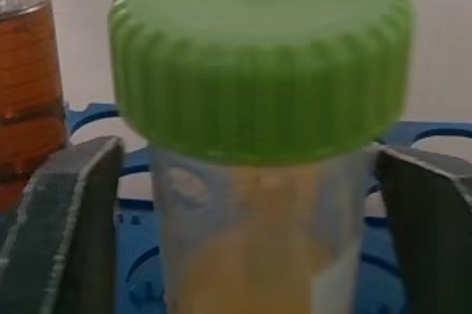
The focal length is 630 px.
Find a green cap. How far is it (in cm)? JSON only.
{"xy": [257, 58], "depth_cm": 6.3}
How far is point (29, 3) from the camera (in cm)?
15.4
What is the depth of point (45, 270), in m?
0.064
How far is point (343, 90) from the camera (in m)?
0.066
